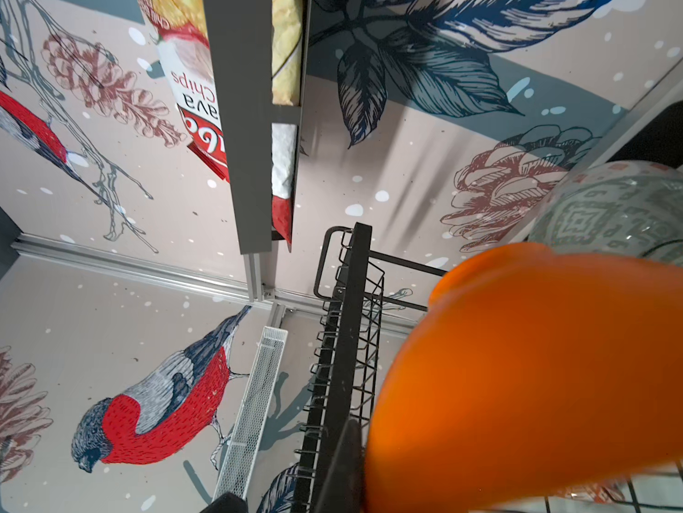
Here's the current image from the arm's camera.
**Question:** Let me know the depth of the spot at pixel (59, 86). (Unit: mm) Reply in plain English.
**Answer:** Depth: 463 mm.

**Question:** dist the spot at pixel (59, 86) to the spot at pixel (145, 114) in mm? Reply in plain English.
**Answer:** It's about 108 mm.

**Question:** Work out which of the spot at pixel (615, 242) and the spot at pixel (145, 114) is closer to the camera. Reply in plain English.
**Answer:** Pretty sure it's the spot at pixel (615, 242).

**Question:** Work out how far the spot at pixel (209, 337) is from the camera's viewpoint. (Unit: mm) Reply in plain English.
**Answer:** The spot at pixel (209, 337) sits about 765 mm away.

